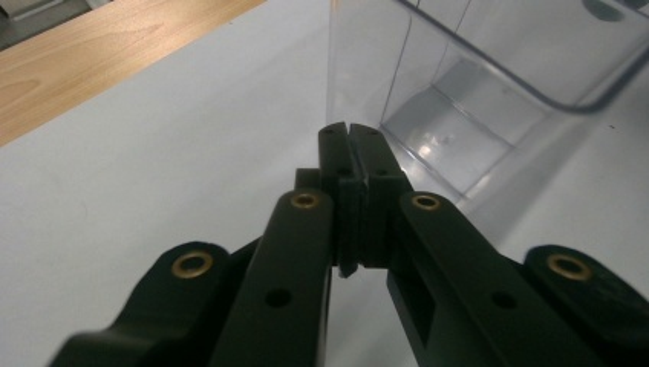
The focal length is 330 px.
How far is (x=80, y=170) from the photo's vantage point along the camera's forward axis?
0.15 metres

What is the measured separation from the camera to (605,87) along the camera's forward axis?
0.620ft

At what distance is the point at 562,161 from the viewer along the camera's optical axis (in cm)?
16.6

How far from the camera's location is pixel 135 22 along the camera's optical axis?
22.8 centimetres

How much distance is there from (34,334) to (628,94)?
12.11 inches

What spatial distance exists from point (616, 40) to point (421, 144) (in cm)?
15.6

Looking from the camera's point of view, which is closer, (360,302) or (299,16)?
(360,302)

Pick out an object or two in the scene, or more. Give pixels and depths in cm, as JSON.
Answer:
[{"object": "organizer", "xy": [459, 115], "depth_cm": 17.7}]

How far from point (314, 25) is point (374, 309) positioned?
0.547ft

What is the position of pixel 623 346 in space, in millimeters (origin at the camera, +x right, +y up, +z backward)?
(45, -24, -50)

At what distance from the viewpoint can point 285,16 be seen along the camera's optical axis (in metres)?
0.21

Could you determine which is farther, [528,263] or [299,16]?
[299,16]

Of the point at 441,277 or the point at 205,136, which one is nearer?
the point at 441,277

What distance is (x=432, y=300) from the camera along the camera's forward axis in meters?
0.07

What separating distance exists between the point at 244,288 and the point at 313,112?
0.13m

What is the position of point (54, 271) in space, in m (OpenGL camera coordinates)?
(-0.110, -0.036, -0.134)

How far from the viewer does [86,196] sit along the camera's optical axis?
14.9cm

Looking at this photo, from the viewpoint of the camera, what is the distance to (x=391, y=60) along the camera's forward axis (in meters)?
0.19
